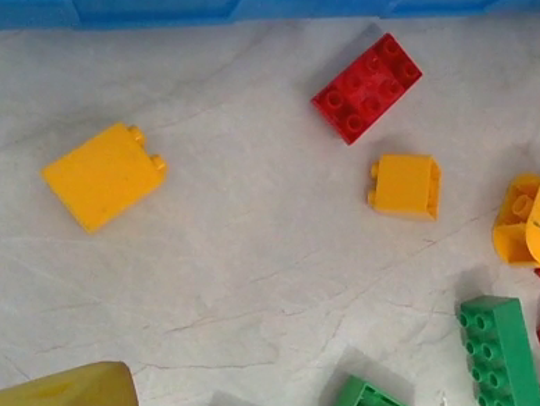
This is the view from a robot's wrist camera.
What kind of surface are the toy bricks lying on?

A pale, marble-like surface

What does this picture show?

Red, yellow and green toy building bricks are scattered on a light grey veined surface, with a blue plastic object along the top edge.

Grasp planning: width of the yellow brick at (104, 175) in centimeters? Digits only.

3.9

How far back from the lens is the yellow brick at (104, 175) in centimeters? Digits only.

22.7

